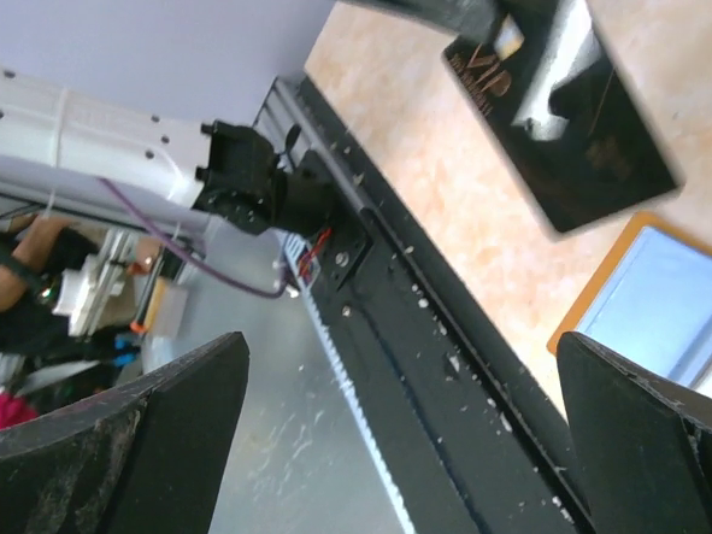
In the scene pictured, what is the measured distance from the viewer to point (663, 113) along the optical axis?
0.292m

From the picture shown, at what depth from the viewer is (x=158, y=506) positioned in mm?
98

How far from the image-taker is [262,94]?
0.803 metres

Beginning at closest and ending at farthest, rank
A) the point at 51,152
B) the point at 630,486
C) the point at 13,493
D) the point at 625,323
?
the point at 13,493, the point at 630,486, the point at 625,323, the point at 51,152

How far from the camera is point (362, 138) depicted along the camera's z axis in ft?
1.864

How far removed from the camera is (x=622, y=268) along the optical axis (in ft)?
0.942

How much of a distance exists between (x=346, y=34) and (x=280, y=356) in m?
0.396

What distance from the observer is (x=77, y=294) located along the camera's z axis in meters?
1.388

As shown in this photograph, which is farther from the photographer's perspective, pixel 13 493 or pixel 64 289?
pixel 64 289

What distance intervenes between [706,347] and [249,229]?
41.7 cm

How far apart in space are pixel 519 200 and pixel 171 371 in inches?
12.22

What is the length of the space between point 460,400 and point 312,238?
0.267 m

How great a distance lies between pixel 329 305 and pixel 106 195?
459 millimetres

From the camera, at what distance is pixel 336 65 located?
0.652 metres

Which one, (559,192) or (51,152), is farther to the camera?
(51,152)

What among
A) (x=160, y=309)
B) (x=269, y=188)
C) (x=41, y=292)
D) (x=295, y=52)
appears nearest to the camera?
(x=269, y=188)

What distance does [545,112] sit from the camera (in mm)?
171

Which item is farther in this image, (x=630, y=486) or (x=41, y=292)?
(x=41, y=292)

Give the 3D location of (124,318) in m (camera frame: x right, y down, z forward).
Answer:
(-0.601, 0.136, 1.440)

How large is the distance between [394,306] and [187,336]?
0.502 meters

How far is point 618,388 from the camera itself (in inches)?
3.91

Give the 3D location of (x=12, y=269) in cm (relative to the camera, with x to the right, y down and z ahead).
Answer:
(-80.1, 0.6, 131.5)

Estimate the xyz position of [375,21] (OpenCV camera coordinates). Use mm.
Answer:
(23, -281, 596)
